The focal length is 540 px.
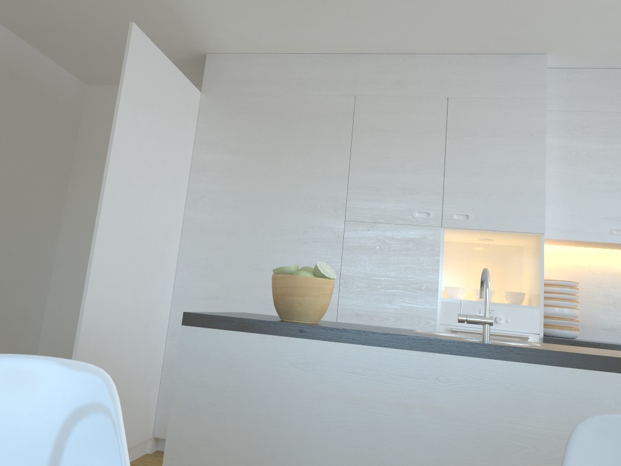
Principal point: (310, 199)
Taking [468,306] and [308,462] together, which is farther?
[468,306]

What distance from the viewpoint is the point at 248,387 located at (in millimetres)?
1546

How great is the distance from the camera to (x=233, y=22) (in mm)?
3399

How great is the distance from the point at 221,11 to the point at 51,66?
1.80 meters

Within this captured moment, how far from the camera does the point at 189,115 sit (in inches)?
143

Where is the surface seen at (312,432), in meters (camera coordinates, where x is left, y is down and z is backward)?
(-0.01, 0.65, -1.49)

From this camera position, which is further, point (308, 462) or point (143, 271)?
point (143, 271)

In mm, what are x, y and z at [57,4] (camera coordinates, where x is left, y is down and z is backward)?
(1597, -1226, -3385)

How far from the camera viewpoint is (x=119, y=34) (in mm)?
3710

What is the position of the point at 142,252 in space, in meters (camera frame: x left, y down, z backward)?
(0.98, 0.31, -3.12)

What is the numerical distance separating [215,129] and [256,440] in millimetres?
2555

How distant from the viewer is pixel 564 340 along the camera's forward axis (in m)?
3.05

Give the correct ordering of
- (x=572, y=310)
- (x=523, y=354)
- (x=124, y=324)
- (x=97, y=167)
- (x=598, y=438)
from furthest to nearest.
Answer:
1. (x=97, y=167)
2. (x=572, y=310)
3. (x=124, y=324)
4. (x=523, y=354)
5. (x=598, y=438)

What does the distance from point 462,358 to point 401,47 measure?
2.51 m

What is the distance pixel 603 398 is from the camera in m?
1.38

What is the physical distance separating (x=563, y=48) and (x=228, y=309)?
2.66 metres

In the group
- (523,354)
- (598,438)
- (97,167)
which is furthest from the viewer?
(97,167)

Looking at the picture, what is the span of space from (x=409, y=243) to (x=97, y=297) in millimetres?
1807

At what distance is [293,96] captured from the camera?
3672 millimetres

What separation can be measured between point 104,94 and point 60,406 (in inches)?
171

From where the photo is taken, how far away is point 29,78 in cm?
403

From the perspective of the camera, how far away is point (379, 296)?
3293mm
